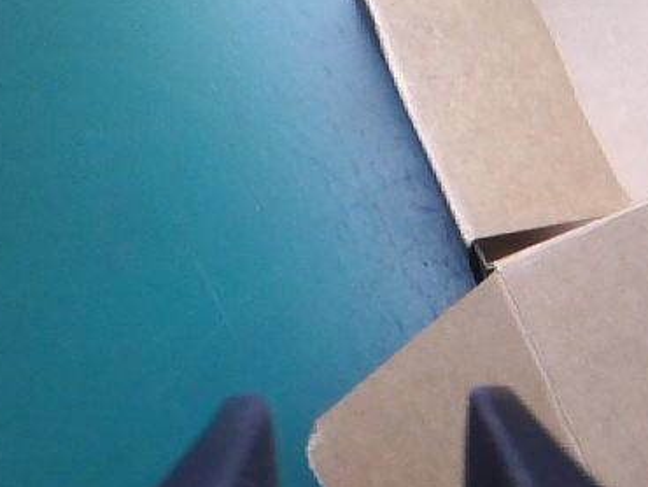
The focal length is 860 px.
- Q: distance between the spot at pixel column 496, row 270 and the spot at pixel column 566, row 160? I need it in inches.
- roughly 3.4 in
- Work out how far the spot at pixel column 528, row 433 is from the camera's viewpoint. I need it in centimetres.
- roughly 10.1 cm
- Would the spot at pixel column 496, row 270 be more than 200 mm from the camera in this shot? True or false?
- true
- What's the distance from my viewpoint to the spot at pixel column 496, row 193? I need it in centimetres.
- roughly 31.7 cm
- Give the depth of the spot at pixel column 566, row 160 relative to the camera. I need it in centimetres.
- roughly 37.0 cm
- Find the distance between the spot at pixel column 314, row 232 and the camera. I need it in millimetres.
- roughly 432 mm
